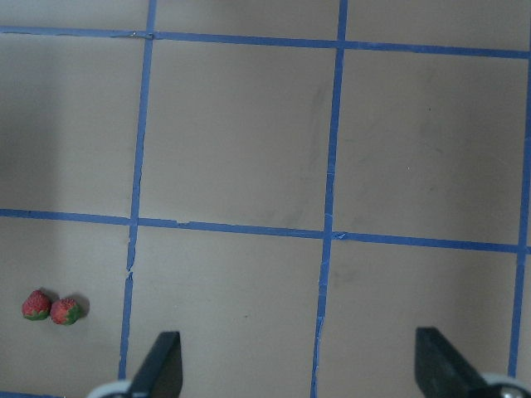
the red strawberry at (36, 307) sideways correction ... 295 millimeters left
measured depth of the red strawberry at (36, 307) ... 466 millimeters
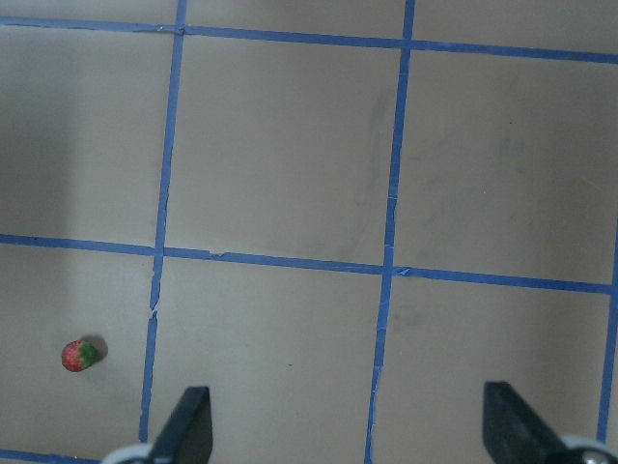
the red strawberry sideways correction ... 250 millimeters left
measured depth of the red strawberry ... 458 millimeters
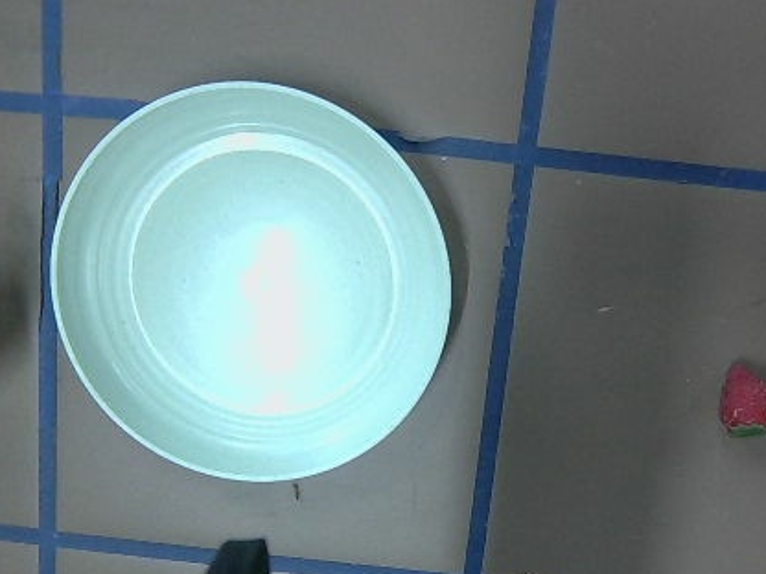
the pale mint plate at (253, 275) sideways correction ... 128 millimeters left
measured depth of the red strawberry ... 431 millimeters
